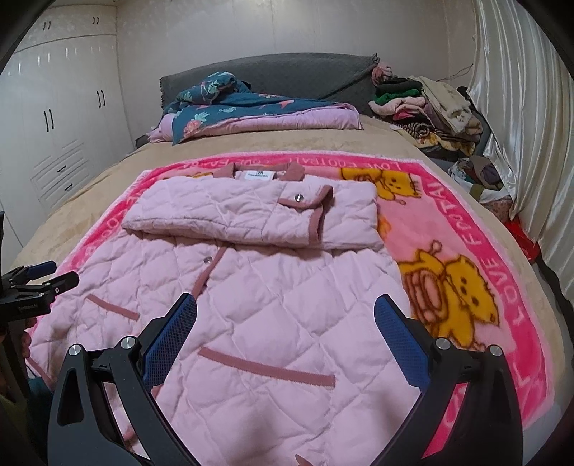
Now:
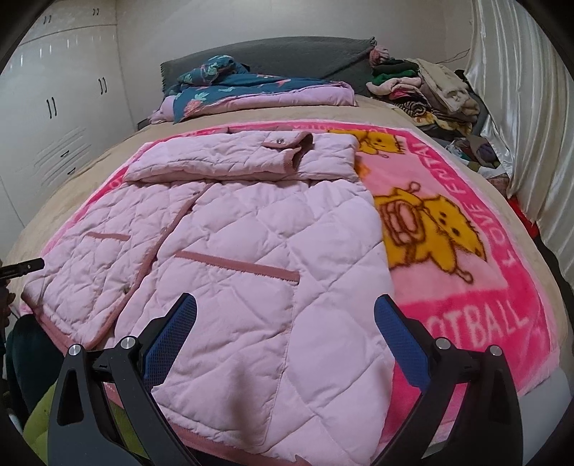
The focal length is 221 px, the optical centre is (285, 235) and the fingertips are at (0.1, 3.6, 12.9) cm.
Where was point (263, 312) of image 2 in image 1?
[304, 420]
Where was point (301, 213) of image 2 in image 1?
[333, 304]
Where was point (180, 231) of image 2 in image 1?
[200, 322]
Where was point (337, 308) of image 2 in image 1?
[372, 409]
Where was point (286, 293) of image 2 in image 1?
[325, 401]
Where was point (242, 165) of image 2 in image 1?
[260, 233]
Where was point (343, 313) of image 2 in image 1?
[377, 412]
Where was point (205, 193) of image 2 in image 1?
[219, 263]
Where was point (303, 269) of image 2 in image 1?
[338, 372]
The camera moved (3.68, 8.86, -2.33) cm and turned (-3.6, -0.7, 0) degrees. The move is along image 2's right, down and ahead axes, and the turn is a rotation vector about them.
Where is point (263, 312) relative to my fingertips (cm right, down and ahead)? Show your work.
Same point in image 1: (304, 420)
Lens distortion: too large to triangulate
Depth by eye ≈ 17.6 cm
Right of the camera ≈ -1.8 cm
Down from the camera ≈ 6.4 cm
From the fingertips = (right, down, depth) − fingertips = (-1.8, 6.4, 17.6) − (0.1, 3.6, 12.9) = (-1.9, 2.8, 4.7) cm
Between the fingers? no
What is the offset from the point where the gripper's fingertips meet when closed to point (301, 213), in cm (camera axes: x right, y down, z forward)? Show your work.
Same point in image 1: (333, 304)
Lens distortion: small
With the camera's turn undone = (333, 304) rotated by (3.6, 0.7, 0) degrees = (335, 289)
Parallax in y = 289 − 213 = 76 px
Pixels from centre = 289 − 235 = 54 px
Depth = (focal length × move down − pixels from centre × move ahead) ÷ parallax = (221 × 8.86 − 54 × (-2.33)) ÷ 76 = (1958.06 − (-125.82)) ÷ 76 = 2083.88 ÷ 76 = 27.4 cm
Right of the camera = (x − centre x) × depth ÷ focal length = (301 − 285) × 27.4 ÷ 221 = 2.0 cm
Down from the camera = (y − centre y) × depth ÷ focal length = (213 − 235) × 27.4 ÷ 221 = -2.7 cm
From the fingertips = (right, down, depth) − fingertips = (2.0, -2.7, 27.4) − (0.1, 3.6, 12.9) = (1.9, -6.3, 14.5) cm
Between the fingers? no
